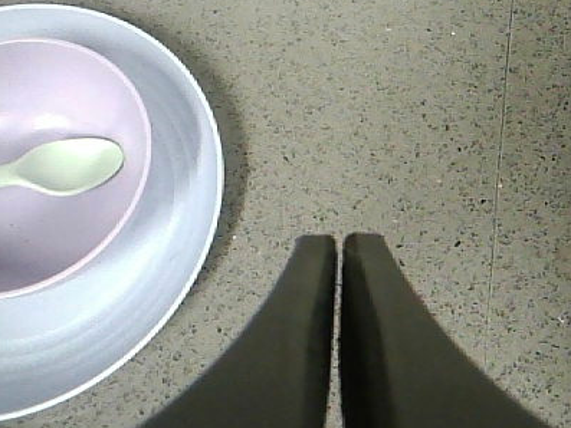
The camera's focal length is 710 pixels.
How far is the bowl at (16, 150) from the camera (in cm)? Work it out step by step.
True size ≈ 13.2 cm
Opposite edges: (16, 40), (16, 293)
Size in pixels = 293 - 40 = 253 px
Depth = focal length * true size / size in pixels = 710 * 13.2 / 253 = 37.0 cm
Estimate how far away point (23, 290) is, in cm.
32.0
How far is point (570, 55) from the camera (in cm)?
44.7
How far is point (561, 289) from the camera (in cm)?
38.0
